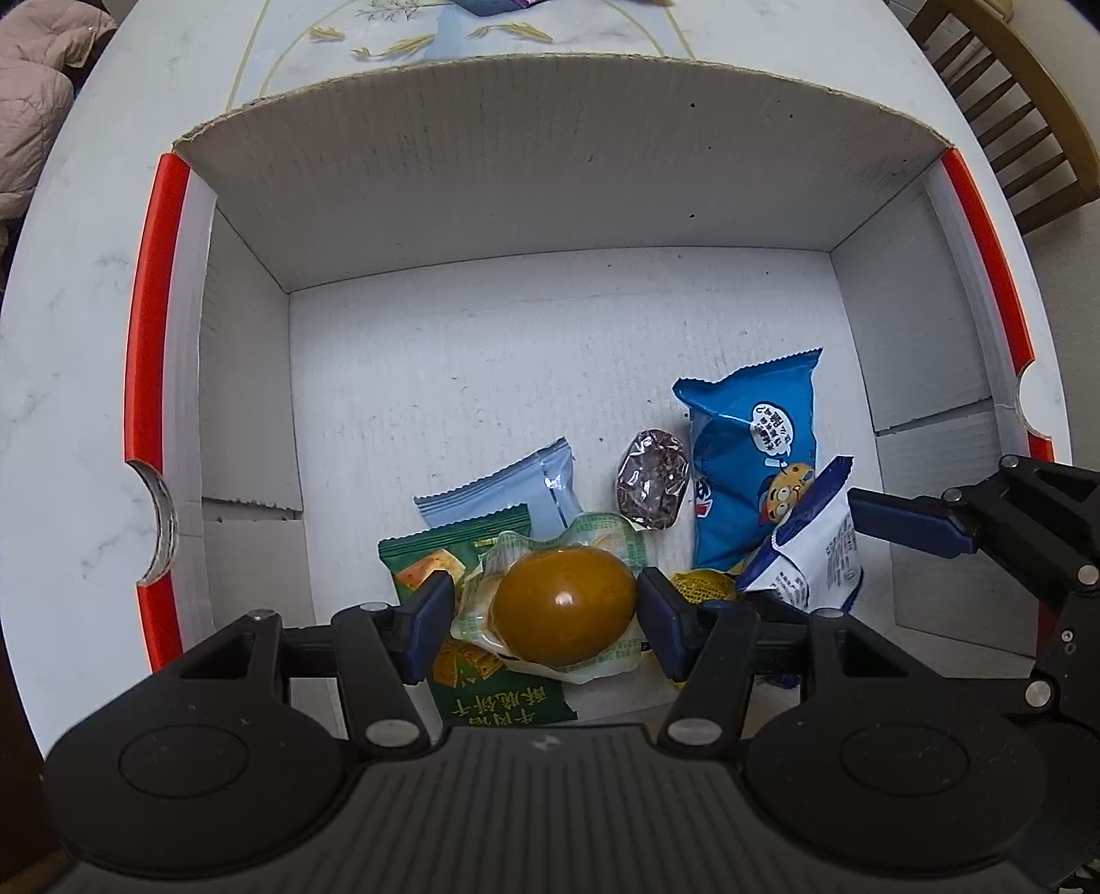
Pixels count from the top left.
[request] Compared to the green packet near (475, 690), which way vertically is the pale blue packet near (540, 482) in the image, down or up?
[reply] up
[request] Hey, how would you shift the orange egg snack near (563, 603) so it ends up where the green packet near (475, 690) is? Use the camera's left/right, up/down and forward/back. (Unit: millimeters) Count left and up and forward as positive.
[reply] [+30, -45, +38]
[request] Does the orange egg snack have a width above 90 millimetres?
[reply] No.
